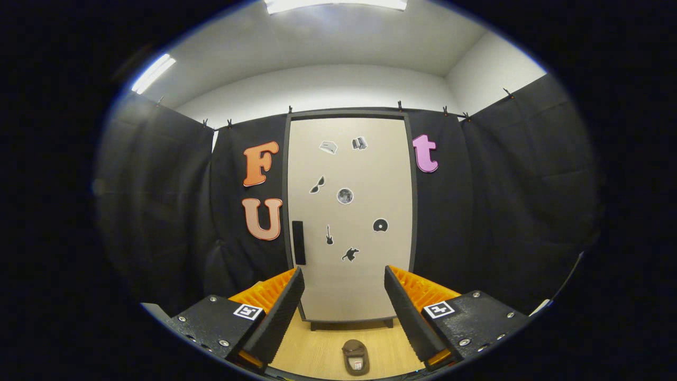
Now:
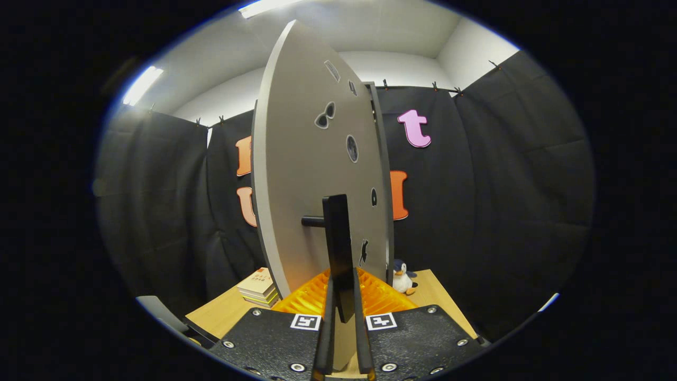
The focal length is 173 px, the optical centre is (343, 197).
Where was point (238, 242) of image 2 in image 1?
[238, 251]
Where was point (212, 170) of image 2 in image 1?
[216, 176]
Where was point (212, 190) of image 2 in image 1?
[215, 197]
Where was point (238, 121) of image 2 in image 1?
[246, 128]
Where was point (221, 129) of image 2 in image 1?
[228, 134]
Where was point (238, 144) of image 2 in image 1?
[246, 152]
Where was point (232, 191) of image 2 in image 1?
[237, 201]
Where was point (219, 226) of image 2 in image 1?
[220, 233]
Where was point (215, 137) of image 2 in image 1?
[221, 141]
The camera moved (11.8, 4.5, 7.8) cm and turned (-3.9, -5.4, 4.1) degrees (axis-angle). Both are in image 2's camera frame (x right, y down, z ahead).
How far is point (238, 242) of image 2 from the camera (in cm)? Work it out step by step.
Match in image 1: (238, 251)
Lens distortion: too large to triangulate
Estimated depth: about 95.7 cm
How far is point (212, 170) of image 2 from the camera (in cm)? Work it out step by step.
Match in image 1: (216, 176)
Lens distortion: too large to triangulate
Estimated depth: about 94.4 cm
